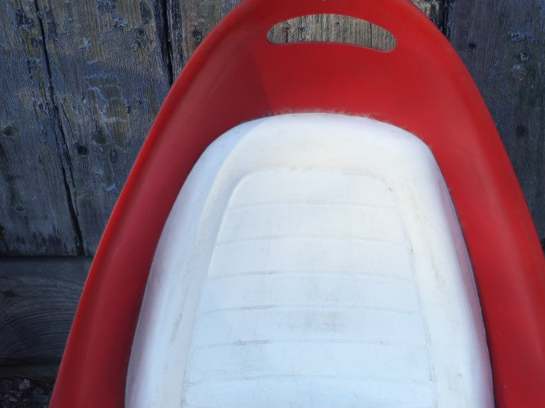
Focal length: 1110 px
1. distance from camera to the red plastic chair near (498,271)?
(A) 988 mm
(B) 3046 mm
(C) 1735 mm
A
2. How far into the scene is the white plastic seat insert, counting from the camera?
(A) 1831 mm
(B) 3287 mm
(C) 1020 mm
C
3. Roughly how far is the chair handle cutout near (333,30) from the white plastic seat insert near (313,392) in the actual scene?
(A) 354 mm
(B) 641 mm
A
